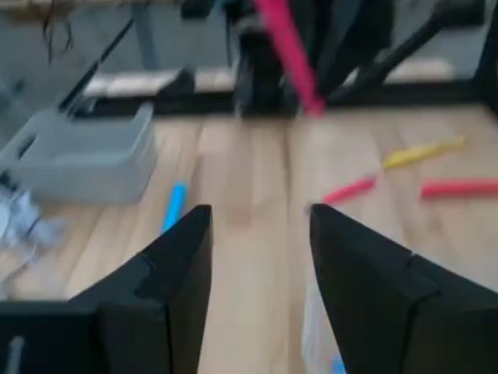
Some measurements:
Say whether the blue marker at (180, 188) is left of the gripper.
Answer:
yes
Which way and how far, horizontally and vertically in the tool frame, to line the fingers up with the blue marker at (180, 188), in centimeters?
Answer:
It's 7.8 cm to the left and 17.3 cm down.
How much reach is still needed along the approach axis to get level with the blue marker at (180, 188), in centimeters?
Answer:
Roughly 40.3 cm ahead of the tips.
